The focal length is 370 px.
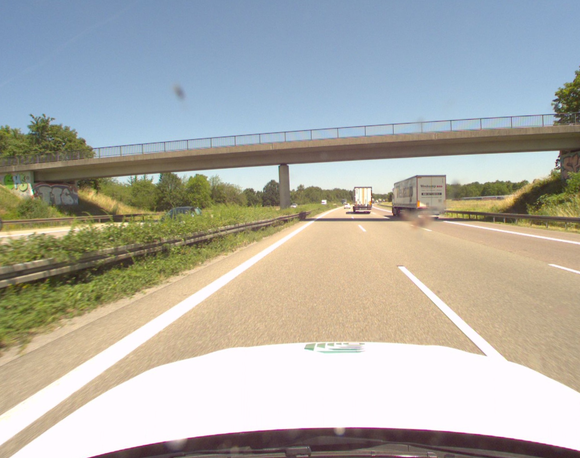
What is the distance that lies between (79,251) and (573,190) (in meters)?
30.4

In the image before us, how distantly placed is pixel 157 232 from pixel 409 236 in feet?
36.3

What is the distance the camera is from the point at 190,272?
29.2ft

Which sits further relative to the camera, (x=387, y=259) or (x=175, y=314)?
(x=387, y=259)

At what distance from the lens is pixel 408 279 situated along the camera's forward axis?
288 inches

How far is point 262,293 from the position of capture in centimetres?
653

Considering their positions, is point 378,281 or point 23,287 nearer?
point 23,287

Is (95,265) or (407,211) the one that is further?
(407,211)

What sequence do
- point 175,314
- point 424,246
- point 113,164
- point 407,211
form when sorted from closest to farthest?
point 175,314 < point 424,246 < point 407,211 < point 113,164

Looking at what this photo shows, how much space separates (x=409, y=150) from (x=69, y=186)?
126 feet

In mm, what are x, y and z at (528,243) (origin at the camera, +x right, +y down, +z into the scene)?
(8976, 532, 13173)

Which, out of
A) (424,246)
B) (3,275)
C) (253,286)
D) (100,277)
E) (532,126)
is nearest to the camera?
(3,275)

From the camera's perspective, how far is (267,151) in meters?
34.4

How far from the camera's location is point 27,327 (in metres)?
4.83

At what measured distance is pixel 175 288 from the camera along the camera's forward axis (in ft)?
23.6

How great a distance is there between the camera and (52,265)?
610cm

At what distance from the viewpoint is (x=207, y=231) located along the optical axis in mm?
12490

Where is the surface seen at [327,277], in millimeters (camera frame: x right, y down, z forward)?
(799, 978, 7666)

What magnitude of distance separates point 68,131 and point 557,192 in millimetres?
58210

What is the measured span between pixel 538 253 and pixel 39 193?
4627 cm

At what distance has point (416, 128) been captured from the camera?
2980 centimetres

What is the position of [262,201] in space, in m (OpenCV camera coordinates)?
(-1.54, -1.64, 22.71)

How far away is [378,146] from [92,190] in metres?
40.6
